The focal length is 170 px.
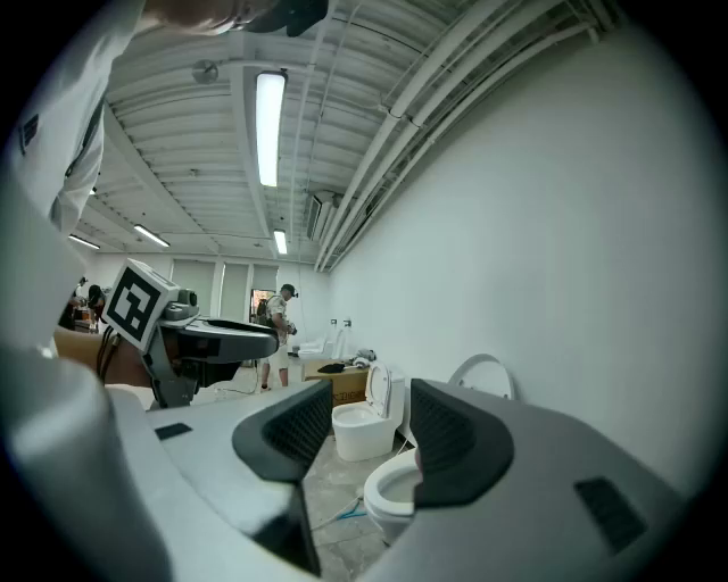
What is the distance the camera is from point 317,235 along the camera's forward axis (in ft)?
10.22

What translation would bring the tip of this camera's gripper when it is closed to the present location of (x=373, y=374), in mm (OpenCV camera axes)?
(79, 644, 1348)

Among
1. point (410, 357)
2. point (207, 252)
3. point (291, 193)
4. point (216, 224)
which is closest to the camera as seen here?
point (410, 357)

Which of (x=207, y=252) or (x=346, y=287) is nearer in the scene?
(x=346, y=287)

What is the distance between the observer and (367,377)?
1.50m

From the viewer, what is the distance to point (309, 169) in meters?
1.76

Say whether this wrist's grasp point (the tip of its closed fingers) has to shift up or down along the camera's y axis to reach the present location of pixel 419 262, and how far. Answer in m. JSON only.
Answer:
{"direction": "up", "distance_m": 0.337}

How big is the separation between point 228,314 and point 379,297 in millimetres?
4692

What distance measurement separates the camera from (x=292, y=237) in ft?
11.67

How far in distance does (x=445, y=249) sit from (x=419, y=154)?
2.788 feet

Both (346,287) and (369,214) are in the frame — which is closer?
(369,214)

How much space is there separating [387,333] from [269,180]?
2.11 m

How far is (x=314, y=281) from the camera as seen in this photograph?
5.05 metres

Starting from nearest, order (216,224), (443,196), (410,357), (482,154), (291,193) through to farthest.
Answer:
(482,154) → (443,196) → (410,357) → (291,193) → (216,224)

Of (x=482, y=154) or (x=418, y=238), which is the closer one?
(x=482, y=154)

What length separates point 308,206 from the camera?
2513 millimetres

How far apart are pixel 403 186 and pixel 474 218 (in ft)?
3.53

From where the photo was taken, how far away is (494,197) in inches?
28.96

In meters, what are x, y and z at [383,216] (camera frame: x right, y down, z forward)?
(0.231, -1.007, 2.042)

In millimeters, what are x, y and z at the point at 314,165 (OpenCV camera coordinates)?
(-603, -1553, 1703)

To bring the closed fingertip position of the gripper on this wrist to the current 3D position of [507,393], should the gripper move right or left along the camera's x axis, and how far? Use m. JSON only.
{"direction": "right", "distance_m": 0.620}

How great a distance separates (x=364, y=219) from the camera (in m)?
2.44

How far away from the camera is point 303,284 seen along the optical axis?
4.95m

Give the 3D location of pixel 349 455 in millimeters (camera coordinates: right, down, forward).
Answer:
(-124, 1246, 1060)

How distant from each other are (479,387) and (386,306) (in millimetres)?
1238

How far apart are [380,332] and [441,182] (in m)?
1.57

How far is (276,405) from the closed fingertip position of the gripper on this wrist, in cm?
5.5
